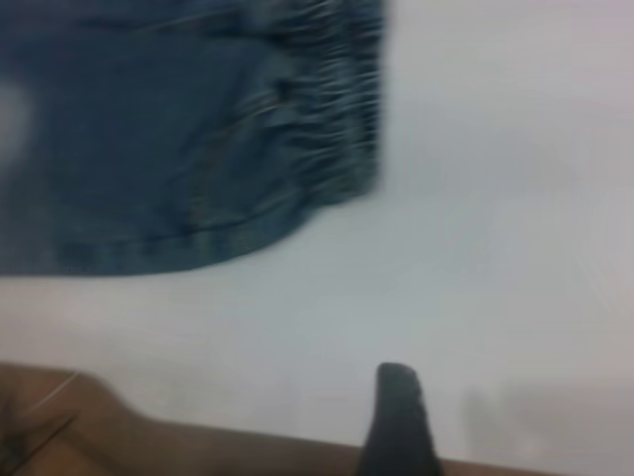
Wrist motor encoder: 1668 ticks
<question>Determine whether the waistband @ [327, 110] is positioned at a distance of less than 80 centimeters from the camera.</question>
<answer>yes</answer>
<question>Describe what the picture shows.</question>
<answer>A blurry view of a blue denim garment with a gathered elastic part lying on a white surface, with something brown along the bottom and a dark gripper finger poking up in front of it.</answer>
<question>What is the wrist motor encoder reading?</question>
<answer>1668 ticks</answer>
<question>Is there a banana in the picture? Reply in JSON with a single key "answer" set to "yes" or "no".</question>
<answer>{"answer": "no"}</answer>
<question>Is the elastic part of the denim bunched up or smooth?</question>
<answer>Bunched up</answer>
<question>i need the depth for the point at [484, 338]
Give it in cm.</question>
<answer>36.1 centimeters</answer>
